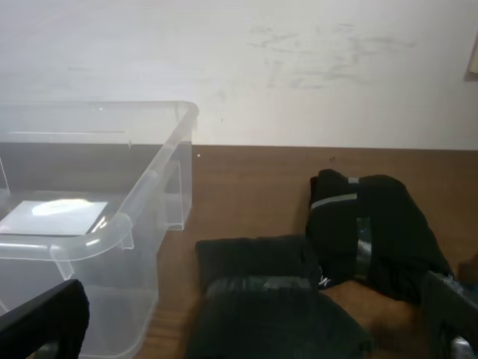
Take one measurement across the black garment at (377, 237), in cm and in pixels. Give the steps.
Physical size ≈ 12.3 cm
Edges: (307, 230), (436, 243)
Size in pixels = sqrt((436 - 307)^2 + (243 - 230)^2) = 130 px
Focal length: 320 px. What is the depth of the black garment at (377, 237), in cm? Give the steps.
Distance from the camera = focal length * physical size / size in pixels = 320 * 12.3 / 130 = 30.3 cm
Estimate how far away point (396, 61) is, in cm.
53.2
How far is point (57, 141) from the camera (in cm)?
44.1
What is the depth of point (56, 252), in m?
0.17
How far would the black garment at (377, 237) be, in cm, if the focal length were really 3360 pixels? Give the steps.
Distance from the camera = focal length * physical size / size in pixels = 3360 * 12.3 / 130 = 317.9 cm
